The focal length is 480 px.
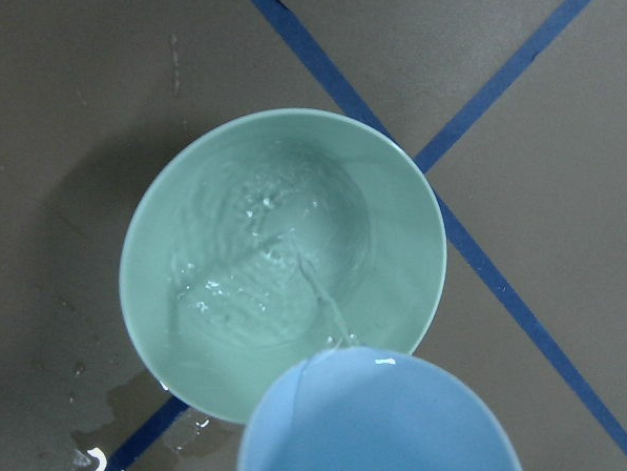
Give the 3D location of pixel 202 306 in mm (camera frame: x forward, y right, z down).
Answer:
(204, -47, 30)

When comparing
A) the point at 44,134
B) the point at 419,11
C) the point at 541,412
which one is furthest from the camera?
the point at 541,412

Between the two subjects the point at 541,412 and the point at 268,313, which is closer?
the point at 268,313

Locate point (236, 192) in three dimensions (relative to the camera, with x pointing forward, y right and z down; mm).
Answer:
(197, -31, -17)

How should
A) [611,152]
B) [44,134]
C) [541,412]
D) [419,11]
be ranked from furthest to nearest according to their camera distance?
[541,412] → [611,152] → [419,11] → [44,134]

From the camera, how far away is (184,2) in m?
0.182

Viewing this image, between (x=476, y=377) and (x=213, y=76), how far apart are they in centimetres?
20.6

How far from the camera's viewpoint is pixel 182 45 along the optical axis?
0.609ft

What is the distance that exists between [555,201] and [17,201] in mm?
248

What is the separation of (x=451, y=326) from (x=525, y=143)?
10.0cm

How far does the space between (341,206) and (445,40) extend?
87mm

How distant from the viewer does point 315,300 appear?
22.1 cm

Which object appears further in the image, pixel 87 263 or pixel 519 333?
pixel 519 333

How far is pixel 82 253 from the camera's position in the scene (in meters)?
0.195

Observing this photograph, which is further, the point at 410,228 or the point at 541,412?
the point at 541,412

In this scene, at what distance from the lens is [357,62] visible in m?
0.205

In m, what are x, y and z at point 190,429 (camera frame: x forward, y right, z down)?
(0.228, -0.057, 0.090)

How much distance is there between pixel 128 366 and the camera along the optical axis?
21.3 cm

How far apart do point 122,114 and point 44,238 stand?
57 mm

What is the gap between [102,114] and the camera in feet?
0.605

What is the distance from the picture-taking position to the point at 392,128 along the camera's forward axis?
0.217 m

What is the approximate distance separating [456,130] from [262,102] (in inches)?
3.61

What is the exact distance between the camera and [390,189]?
0.646 ft
